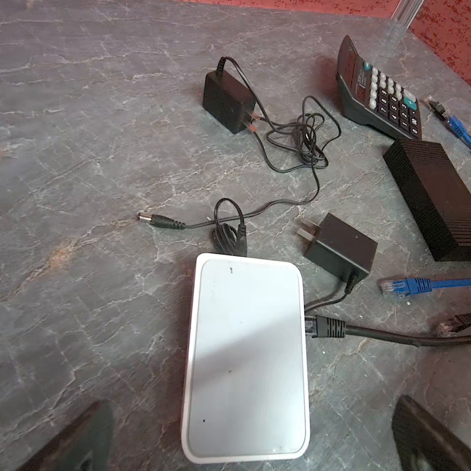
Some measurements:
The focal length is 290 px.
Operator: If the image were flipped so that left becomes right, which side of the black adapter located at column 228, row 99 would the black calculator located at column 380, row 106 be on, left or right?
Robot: left
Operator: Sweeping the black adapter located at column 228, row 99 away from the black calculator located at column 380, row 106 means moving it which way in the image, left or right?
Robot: left
